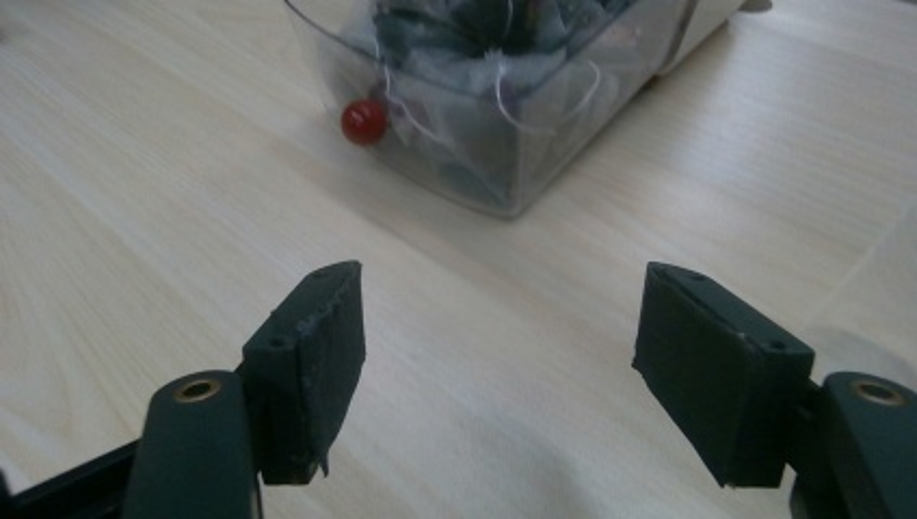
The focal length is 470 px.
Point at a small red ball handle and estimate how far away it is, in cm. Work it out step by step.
Pixel: (364, 122)
Opposite edges: (363, 98), (363, 145)
Span in pixels = 145 - 98 = 47 px
True span ≈ 1.7 cm
Distance = focal length * true span / span in pixels = 470 * 1.7 / 47 = 17.0 cm
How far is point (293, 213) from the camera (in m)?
0.19
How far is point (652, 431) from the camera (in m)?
0.14
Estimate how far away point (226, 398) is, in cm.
6.2
